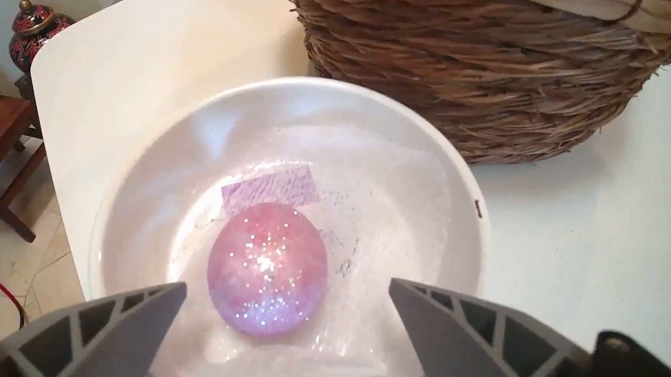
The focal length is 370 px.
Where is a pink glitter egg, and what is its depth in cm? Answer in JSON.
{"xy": [266, 265], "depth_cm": 11.5}
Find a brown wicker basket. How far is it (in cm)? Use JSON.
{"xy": [518, 25], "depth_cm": 11.6}
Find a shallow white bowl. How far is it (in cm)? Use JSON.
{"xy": [398, 210], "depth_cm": 16.3}
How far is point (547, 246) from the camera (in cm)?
17.1
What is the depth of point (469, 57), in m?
0.14
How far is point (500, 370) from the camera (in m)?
0.07
